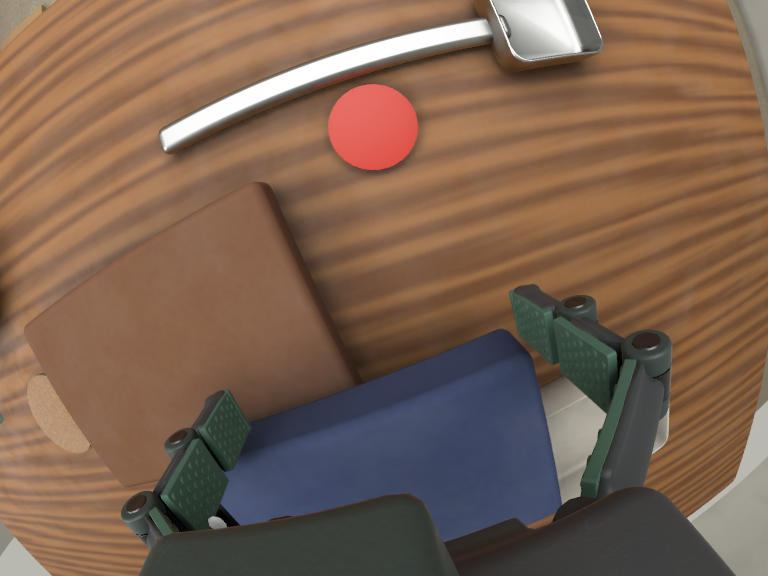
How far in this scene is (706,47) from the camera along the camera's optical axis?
7.54 inches

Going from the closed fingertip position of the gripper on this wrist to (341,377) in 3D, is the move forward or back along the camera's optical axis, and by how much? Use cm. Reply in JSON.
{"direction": "forward", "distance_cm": 3.7}

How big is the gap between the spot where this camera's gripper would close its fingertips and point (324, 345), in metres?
0.041

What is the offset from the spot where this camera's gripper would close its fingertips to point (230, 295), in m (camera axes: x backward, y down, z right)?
(-0.020, -0.032, -0.076)

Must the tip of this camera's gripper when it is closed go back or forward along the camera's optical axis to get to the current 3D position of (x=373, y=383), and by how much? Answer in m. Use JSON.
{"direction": "forward", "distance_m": 0.026}

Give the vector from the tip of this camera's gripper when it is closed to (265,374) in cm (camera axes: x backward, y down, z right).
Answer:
(-3.3, 1.3, -6.2)

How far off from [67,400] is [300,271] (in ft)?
0.682

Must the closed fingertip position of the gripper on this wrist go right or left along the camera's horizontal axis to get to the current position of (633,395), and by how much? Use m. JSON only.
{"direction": "right", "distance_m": 0.066}

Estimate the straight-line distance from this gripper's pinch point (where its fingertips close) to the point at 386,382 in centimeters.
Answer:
2.6

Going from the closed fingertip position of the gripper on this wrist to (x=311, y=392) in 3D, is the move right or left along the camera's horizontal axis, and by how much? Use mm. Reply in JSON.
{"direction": "left", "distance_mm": 36}

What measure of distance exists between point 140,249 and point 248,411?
4.45 inches

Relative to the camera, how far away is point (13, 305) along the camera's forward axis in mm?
205

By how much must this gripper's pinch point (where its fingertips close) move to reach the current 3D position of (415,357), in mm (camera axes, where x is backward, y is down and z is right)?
(-69, 9, 25)

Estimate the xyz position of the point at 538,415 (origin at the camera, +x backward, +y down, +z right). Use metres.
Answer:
(-0.170, 0.064, 0.077)

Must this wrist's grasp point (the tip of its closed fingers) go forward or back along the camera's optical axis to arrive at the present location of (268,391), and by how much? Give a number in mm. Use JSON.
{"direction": "forward", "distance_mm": 36}

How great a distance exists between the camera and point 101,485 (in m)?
0.253

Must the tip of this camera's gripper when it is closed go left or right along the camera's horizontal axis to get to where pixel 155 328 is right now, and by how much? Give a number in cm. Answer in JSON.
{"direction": "left", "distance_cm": 12.7}

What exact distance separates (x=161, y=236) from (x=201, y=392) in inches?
3.71

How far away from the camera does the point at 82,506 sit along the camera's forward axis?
0.261m

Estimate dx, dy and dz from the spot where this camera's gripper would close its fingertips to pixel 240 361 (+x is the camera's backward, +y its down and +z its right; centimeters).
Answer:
(-3.0, 0.6, -7.5)
